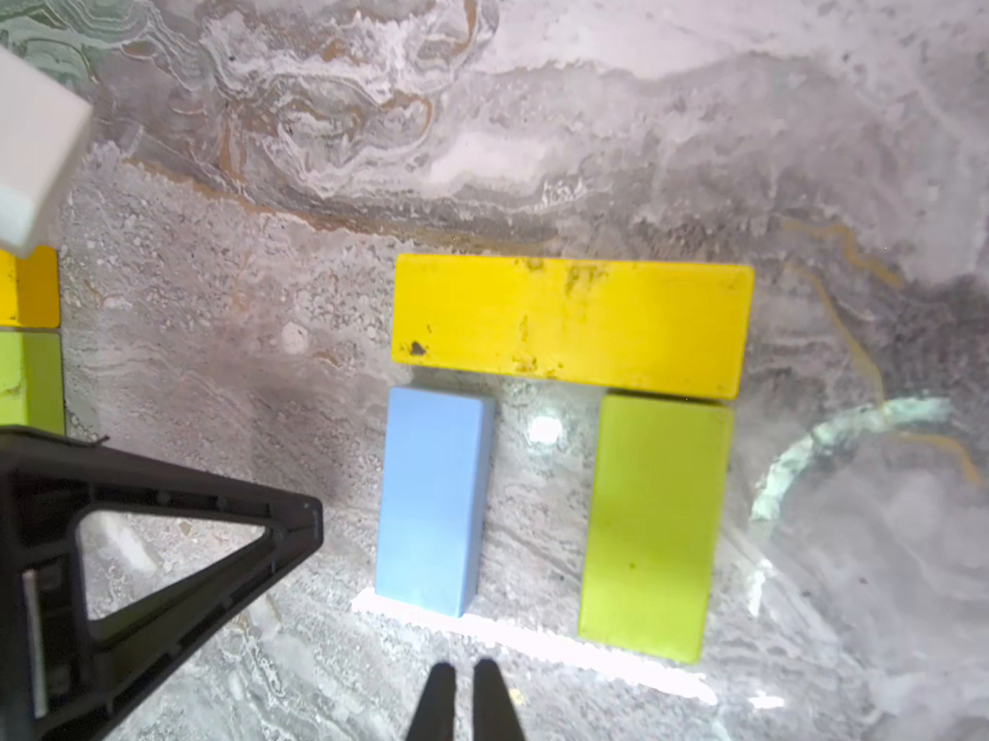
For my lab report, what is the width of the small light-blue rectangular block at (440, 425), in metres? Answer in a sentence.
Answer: The estimated width of the small light-blue rectangular block at (440, 425) is 0.031 m.
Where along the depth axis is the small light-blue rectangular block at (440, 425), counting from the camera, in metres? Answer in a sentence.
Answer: The estimated depth of the small light-blue rectangular block at (440, 425) from the camera is 0.138 m.
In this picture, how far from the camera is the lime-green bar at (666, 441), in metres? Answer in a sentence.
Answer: Along the camera's viewing axis, the lime-green bar at (666, 441) is 0.119 m out.
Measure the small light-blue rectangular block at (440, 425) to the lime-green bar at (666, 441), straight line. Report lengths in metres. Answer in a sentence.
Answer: The actual distance between the small light-blue rectangular block at (440, 425) and the lime-green bar at (666, 441) is close to 0.058 m.
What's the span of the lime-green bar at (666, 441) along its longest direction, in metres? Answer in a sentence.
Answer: The span of the lime-green bar at (666, 441) along its longest direction is 0.060 m.
